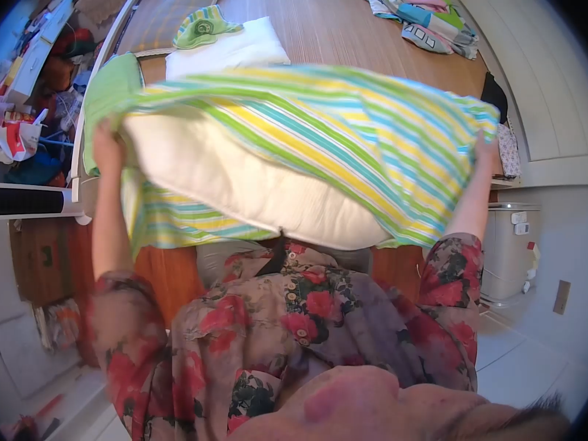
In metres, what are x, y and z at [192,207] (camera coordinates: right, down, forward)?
(-0.240, -0.032, 0.499)

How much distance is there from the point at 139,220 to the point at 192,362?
44.4cm

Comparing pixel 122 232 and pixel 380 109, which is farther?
pixel 380 109

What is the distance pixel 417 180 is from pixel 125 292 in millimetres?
571

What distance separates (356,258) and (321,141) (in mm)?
310

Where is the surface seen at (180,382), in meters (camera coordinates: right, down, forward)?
(-0.107, 0.155, 0.155)

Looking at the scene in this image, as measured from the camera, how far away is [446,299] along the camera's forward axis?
0.237 metres

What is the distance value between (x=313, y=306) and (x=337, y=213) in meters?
0.203

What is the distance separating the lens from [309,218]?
0.414 m

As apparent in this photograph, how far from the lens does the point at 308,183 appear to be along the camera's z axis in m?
0.404

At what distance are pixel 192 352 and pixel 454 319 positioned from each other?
1.023ft

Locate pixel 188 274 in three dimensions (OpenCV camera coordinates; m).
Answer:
(-0.542, 0.279, 1.058)

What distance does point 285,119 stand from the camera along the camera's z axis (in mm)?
325

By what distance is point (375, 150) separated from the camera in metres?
0.370

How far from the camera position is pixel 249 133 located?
0.344m

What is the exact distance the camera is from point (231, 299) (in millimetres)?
283

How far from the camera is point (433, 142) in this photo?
0.402 m

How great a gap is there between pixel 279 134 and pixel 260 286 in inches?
9.20

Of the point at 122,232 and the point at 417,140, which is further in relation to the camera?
the point at 417,140

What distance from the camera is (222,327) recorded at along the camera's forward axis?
22.4 centimetres
